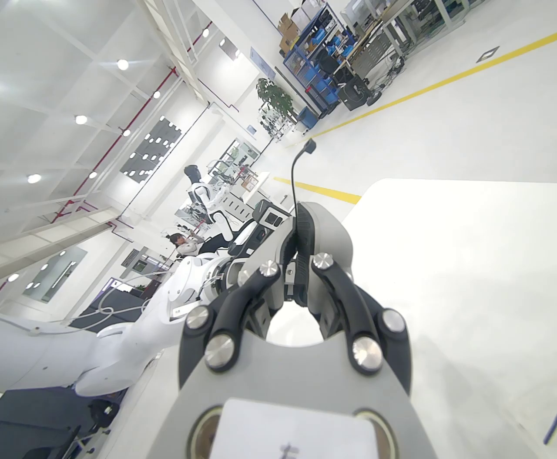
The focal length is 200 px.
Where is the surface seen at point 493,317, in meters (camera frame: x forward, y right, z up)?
(0.260, 0.266, -0.139)

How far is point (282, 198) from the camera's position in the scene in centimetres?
367.2

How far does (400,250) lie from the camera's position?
16.75 inches

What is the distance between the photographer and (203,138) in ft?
21.380

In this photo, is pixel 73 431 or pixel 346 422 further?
pixel 73 431

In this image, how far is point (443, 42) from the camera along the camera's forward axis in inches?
98.65

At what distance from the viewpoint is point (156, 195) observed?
6272 millimetres

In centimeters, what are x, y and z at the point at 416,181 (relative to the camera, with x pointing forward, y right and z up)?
(51.8, 32.6, 9.0)

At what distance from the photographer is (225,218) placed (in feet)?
9.678

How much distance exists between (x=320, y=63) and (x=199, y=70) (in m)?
4.376

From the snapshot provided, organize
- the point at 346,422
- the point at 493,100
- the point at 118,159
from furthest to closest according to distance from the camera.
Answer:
the point at 118,159, the point at 493,100, the point at 346,422

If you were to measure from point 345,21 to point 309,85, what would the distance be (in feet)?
4.191

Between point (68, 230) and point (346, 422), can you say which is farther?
point (68, 230)

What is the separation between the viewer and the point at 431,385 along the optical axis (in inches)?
10.40

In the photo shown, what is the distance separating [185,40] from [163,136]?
2.699 metres

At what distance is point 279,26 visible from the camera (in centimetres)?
401.5

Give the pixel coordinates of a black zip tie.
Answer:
(295, 191)

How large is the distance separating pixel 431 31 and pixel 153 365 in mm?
7311
